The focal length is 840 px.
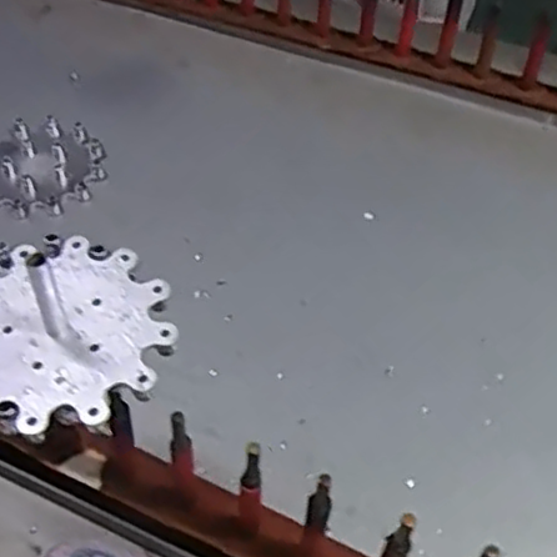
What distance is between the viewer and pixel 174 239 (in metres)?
0.885

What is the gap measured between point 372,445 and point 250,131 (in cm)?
46.0

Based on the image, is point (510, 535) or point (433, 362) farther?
point (433, 362)

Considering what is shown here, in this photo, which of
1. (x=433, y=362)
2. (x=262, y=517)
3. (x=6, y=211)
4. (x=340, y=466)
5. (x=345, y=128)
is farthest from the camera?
(x=345, y=128)

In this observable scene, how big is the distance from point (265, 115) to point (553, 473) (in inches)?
21.66

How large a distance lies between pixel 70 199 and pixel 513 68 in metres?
0.557

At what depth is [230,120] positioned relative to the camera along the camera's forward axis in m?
1.032

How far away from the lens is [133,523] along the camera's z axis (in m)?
0.637

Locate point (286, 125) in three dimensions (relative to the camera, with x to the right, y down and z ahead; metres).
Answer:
(0.009, -0.184, 1.021)

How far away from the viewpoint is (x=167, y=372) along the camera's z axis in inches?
29.12

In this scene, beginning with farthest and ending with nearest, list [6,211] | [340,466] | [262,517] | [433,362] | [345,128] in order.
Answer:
[345,128] → [6,211] → [433,362] → [340,466] → [262,517]

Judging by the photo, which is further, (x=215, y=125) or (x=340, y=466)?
(x=215, y=125)

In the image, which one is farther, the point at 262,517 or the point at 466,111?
the point at 466,111

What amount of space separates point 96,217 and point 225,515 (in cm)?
41.7

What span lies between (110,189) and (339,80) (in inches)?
12.85

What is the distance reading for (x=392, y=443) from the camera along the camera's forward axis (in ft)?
2.322

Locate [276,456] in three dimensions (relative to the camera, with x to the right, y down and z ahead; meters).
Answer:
(-0.002, 0.150, 0.701)

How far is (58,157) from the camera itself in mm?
958

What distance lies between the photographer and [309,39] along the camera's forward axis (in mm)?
1089

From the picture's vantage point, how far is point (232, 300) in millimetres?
824

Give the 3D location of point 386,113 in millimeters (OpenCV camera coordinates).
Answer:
(129, -199, 1029)

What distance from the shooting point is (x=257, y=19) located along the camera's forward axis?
1.104m

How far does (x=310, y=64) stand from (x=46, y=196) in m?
0.386
